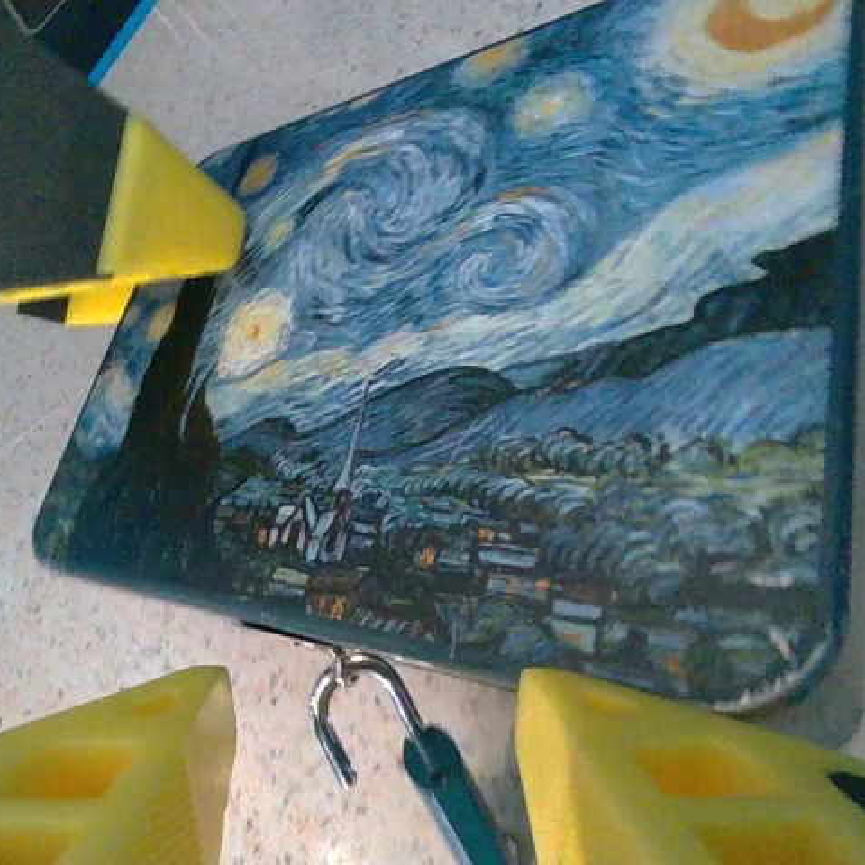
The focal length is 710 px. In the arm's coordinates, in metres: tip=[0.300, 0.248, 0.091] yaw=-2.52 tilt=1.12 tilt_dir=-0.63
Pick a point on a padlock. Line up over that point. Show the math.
Padlock: pixel (438, 779)
Where the gripper would land: (410, 713)
Gap right in the picture ≈ -0.021 m (as if seen from straight overhead; perspective puts the point's pixel right of the landing spot)
Gap up in the picture ≈ -0.003 m
Picture right, in the arm's axes = (cos(yaw), sin(yaw)) = (cos(-2.52), sin(-2.52)) = (-0.813, -0.582)
Picture up, in the arm's axes = (-sin(yaw), cos(yaw)) = (0.582, -0.813)
Move = gap right × picture right + gap up × picture up = -0.021 × (-0.813, -0.582) + (-0.003) × (0.582, -0.813) = (0.015, 0.015) m
Goal = tip + move = (0.300, 0.248) + (0.015, 0.015) = (0.315, 0.263) m
Length of the move = √(0.015² + 0.015²) = 0.021 m
Already lined up (within 0.02 m)? 0.021 ≥ 0.02, so no
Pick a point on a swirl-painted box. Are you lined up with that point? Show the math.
Swirl-painted box: pixel (543, 361)
Where the gripper would land: (410, 713)
Gap right in the picture ≈ 0.028 m
Gap up in the picture ≈ 0.048 m
Picture right, in the arm's axes = (cos(yaw), sin(yaw)) = (cos(-2.52), sin(-2.52)) = (-0.813, -0.582)
Picture up, in the arm's axes = (-sin(yaw), cos(yaw)) = (0.582, -0.813)
Move = gap right × picture right + gap up × picture up = 0.028 × (-0.813, -0.582) + 0.048 × (0.582, -0.813) = (0.005, -0.055) m
Goal = tip + move = (0.300, 0.248) + (0.005, -0.055) = (0.305, 0.193) m
Length of the move = √(0.005² + (-0.055)²) = 0.055 m
Lined up (within 0.02 m)? 0.055 ≥ 0.02, so no
